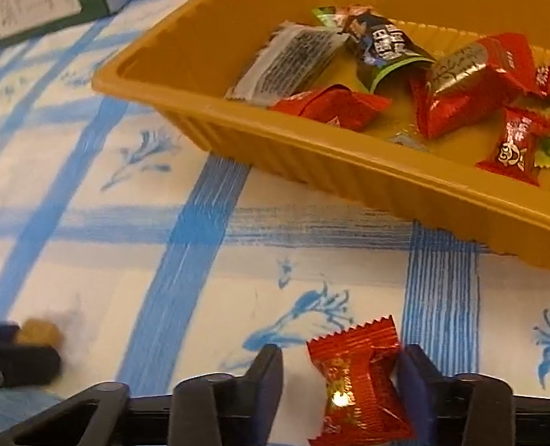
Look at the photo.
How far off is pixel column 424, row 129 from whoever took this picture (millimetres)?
Roughly 226 millimetres
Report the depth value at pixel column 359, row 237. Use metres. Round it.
Roughly 0.21 metres
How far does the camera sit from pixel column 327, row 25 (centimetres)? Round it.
Roughly 31 centimetres
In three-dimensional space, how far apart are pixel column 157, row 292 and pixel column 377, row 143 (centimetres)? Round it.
Roughly 12 centimetres
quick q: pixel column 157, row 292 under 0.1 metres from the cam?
No
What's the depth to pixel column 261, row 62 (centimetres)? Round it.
Roughly 28 centimetres
